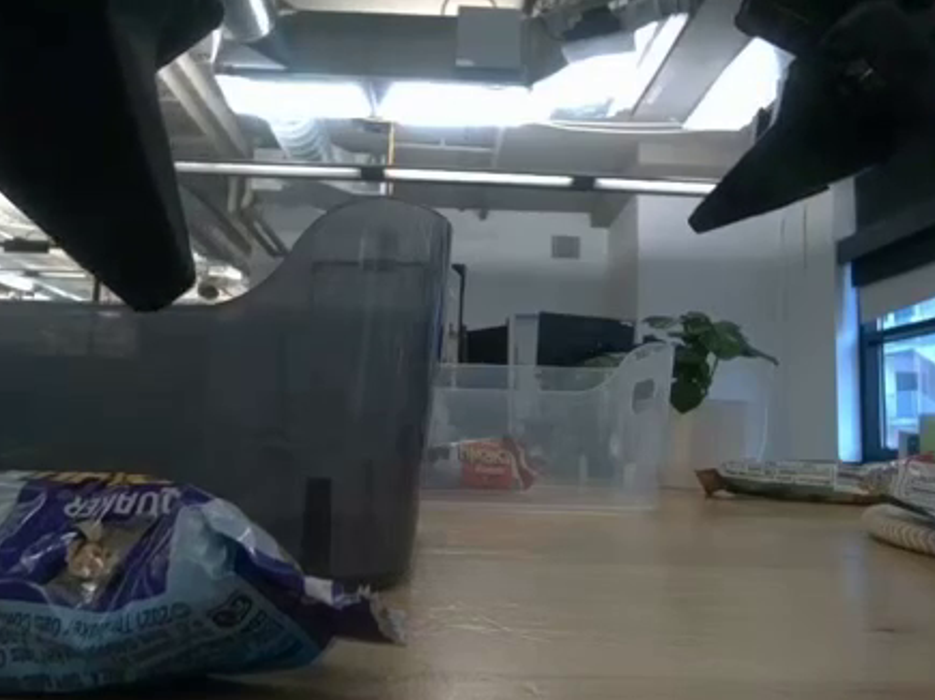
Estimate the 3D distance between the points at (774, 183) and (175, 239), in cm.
31.4
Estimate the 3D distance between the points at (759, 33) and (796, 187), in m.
0.108
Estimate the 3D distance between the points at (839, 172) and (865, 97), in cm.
3.4
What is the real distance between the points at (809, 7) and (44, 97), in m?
0.350
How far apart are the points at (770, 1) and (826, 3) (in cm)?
2.5
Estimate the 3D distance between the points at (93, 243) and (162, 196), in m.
0.014
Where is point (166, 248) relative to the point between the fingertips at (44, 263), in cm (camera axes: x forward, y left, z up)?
2.8, -0.4, 0.7
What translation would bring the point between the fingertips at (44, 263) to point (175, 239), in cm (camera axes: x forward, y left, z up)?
2.8, -0.5, 0.8
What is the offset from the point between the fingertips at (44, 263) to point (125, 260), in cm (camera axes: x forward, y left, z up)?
2.9, 0.3, 0.5
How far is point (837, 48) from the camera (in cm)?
33.5
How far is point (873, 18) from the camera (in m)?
0.273
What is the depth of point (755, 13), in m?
0.369
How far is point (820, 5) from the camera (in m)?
0.337
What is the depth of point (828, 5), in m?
0.336
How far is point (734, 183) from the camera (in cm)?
35.1
